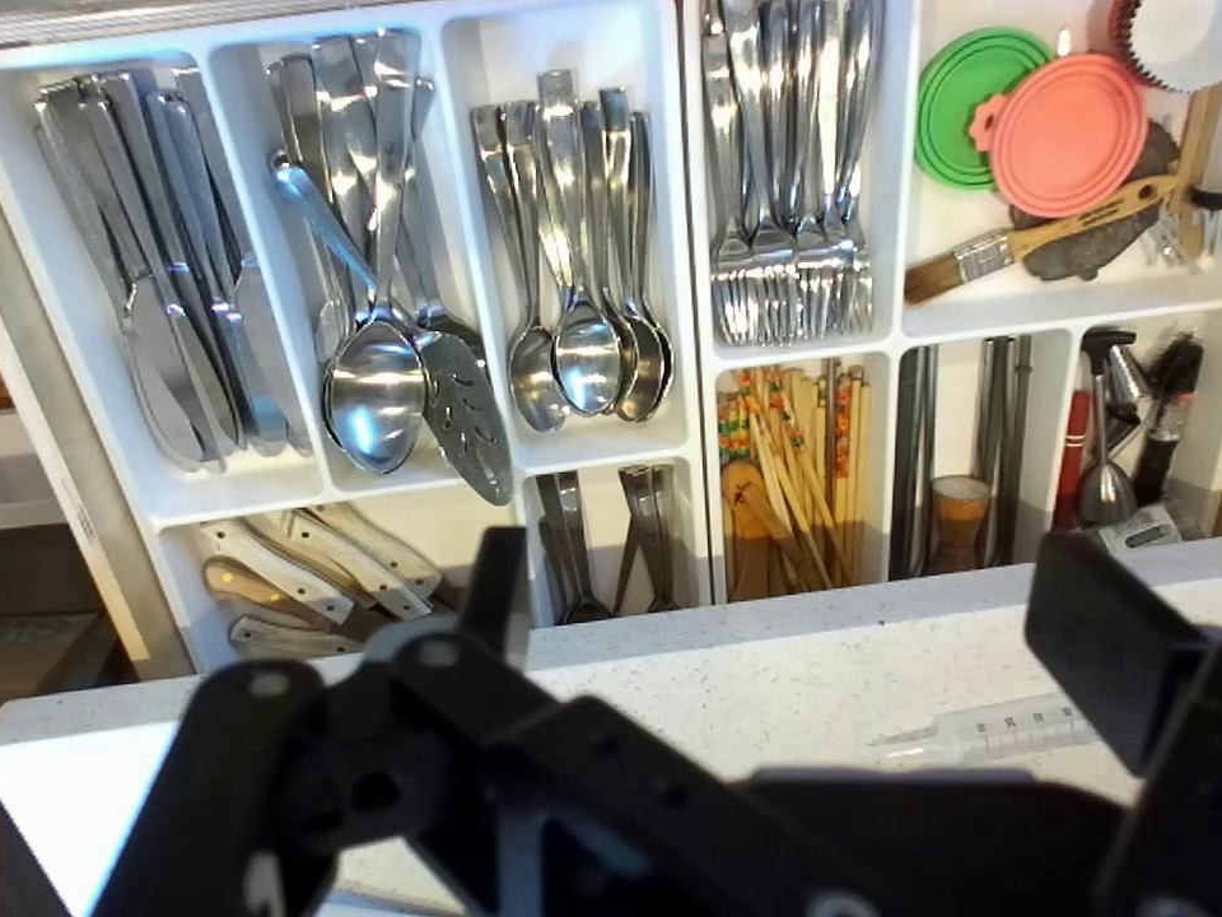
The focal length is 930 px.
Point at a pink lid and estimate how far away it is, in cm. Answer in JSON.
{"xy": [1058, 135], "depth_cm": 55.5}
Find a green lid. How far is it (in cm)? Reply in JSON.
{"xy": [989, 59], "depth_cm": 54.4}
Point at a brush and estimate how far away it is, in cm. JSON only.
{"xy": [996, 250], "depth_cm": 59.1}
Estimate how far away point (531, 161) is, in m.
0.539
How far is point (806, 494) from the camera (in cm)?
66.5
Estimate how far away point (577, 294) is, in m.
0.580
